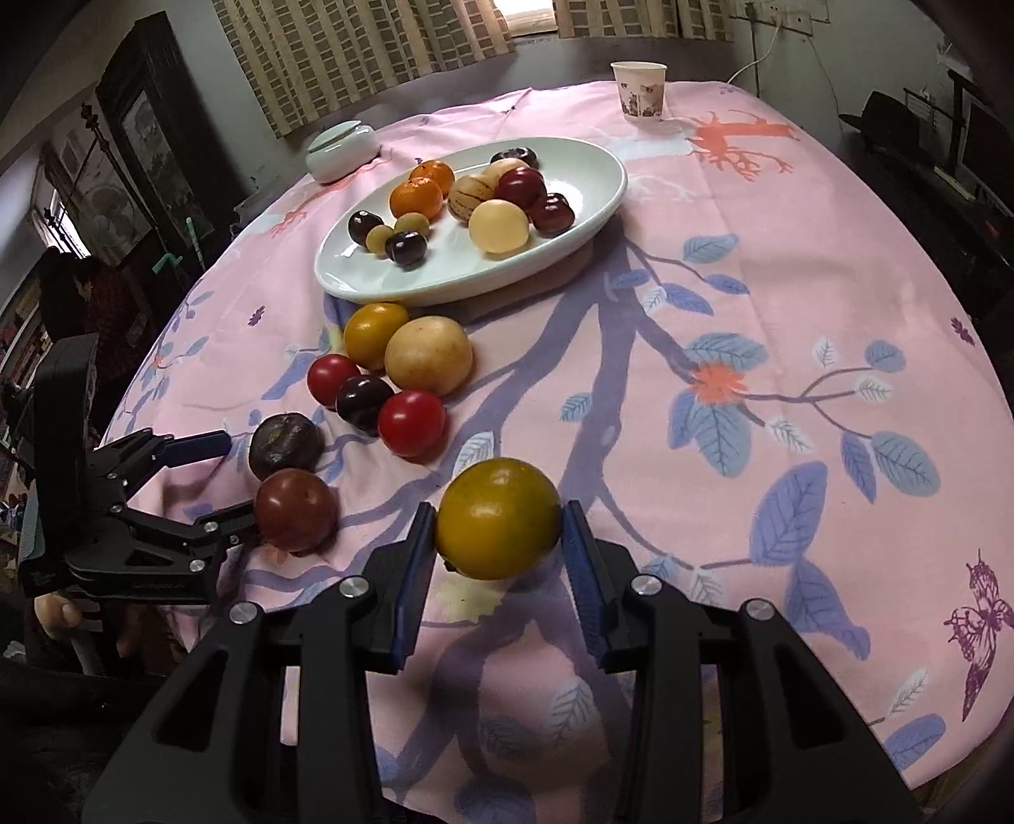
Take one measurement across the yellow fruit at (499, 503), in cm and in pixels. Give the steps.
Actual size ≈ 3.8 cm
Endpoints: (496, 580), (501, 457)
Apparent size = √((501 − 496)² + (580 − 457)²) = 123 px
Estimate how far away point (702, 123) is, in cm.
32.5
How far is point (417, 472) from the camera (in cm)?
17.6
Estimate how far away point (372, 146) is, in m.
0.539
